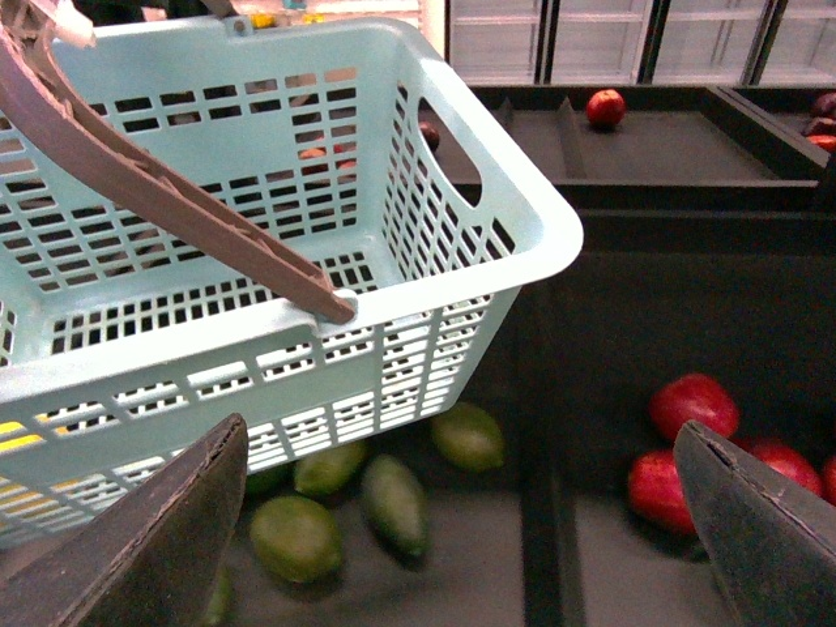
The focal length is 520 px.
Where is the lemon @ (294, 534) located with respect to the camera? Answer as x, y, z in centimeters, with axes x right, y down, z forward.

-9.3, 16.1, 38.7

